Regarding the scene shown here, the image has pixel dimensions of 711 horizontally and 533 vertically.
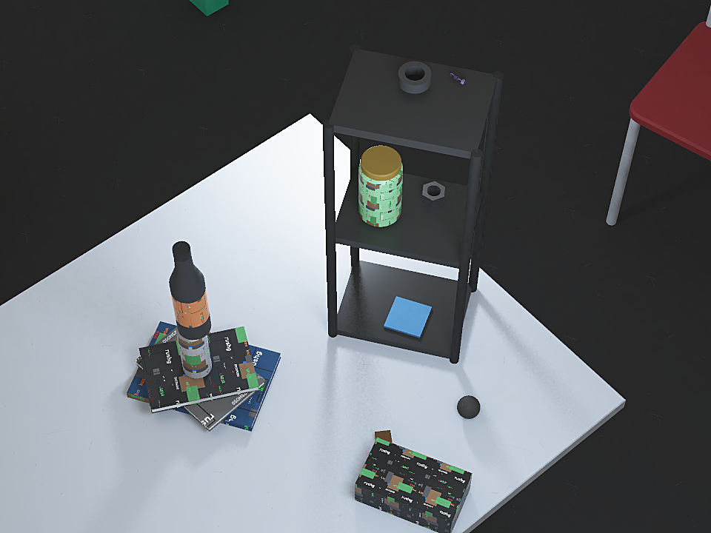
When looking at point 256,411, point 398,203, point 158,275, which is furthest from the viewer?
point 158,275

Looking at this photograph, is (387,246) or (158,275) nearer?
(387,246)

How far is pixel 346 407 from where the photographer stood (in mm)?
2568

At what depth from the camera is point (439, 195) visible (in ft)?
8.00

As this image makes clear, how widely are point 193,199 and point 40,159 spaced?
1.30 metres

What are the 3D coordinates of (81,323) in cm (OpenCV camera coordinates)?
(-52.6, 11.0, 267.5)

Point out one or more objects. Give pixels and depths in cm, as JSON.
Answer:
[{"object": "book", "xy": [212, 386], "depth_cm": 254.7}, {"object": "can", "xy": [195, 356], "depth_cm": 249.0}]

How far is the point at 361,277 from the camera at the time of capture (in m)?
2.72

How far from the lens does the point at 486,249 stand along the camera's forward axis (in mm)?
3816

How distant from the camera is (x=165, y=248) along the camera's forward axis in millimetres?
2780

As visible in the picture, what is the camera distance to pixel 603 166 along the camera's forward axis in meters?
3.99

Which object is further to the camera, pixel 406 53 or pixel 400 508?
pixel 406 53

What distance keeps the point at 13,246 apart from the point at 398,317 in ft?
5.10

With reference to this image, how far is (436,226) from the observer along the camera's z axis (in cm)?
242.4

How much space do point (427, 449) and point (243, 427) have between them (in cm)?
33.8

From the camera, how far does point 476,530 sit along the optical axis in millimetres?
3328

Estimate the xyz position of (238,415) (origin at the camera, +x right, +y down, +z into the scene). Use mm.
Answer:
(-214, 272, 2540)

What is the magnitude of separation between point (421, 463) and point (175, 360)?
502 millimetres
